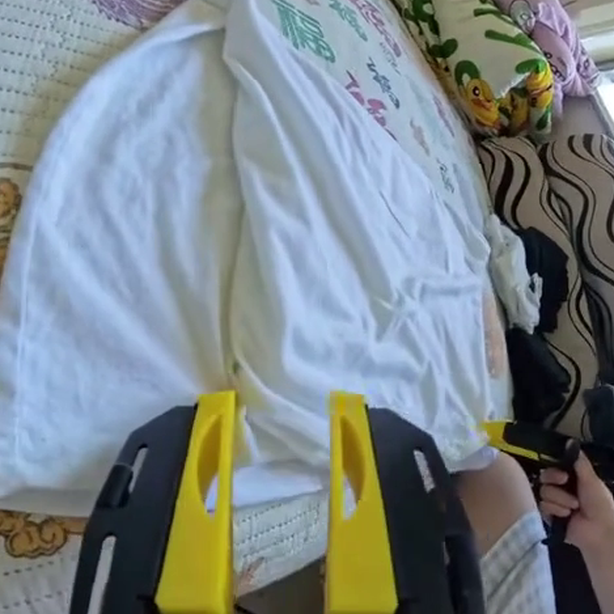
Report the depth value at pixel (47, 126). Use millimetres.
Depth: 152 mm.

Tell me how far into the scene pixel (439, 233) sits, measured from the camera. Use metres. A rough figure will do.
0.46 m, roughly.

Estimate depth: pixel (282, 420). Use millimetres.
Close to 202 mm.

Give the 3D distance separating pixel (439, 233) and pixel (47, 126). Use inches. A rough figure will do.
Around 17 in, point to point.

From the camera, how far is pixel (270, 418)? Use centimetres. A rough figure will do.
I'd say 20 cm.

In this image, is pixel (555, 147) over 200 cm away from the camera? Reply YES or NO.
NO.

